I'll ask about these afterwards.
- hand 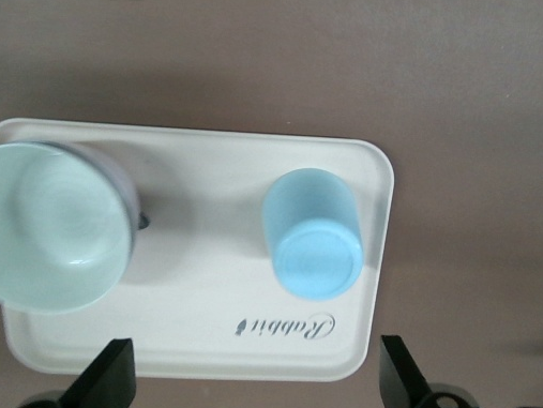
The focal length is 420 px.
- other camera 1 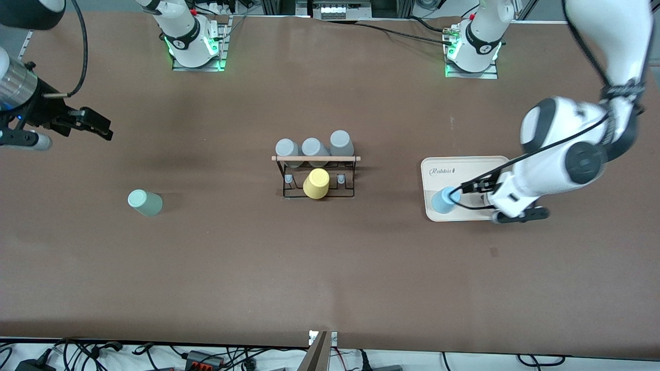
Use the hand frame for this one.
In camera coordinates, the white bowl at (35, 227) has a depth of 12.5in.
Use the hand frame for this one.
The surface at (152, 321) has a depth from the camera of 14.4in.
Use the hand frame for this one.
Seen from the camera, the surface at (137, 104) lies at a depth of 11.9in.
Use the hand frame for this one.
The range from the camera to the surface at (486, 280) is 14.0in.
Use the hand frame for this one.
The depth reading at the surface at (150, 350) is 14.8in.
